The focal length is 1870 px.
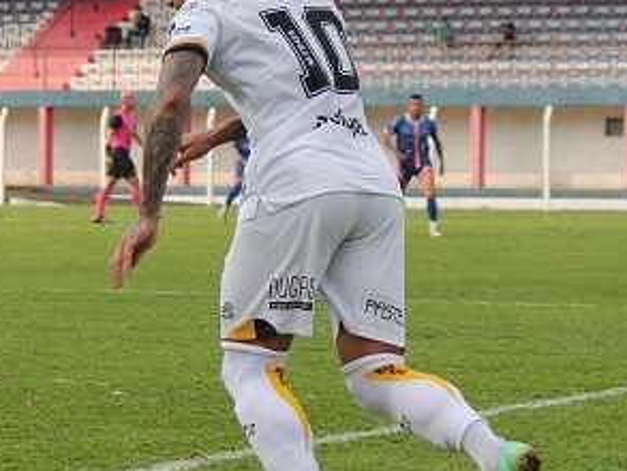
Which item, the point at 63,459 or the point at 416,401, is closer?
the point at 416,401

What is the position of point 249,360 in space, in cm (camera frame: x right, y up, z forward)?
(-19, -37, 557)

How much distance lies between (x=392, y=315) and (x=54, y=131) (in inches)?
1887

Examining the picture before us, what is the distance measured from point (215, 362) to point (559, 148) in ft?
128

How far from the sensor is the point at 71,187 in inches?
1973

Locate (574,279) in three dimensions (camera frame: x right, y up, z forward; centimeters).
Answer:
(255, -43, 1816)

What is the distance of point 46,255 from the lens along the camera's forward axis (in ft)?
69.9

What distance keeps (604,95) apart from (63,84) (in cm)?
1562

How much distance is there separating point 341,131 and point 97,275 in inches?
505

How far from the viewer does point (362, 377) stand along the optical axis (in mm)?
5706

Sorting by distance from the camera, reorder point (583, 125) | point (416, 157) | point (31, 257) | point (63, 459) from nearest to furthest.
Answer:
point (63, 459), point (31, 257), point (416, 157), point (583, 125)

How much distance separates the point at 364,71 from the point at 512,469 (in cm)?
4374

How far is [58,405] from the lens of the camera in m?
9.03

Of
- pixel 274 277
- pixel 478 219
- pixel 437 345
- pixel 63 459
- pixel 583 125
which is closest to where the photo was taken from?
pixel 274 277

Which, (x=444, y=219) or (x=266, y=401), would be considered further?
(x=444, y=219)

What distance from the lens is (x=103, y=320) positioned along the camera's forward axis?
44.7 ft

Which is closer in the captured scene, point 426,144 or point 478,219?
point 426,144

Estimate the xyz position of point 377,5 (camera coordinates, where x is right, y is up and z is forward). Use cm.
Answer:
(191, 684, 5528)

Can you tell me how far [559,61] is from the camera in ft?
161

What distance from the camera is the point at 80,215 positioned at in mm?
33609

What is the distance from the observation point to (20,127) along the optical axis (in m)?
54.2

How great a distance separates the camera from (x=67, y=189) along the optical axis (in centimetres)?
4956

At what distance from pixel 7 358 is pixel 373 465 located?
13.6ft
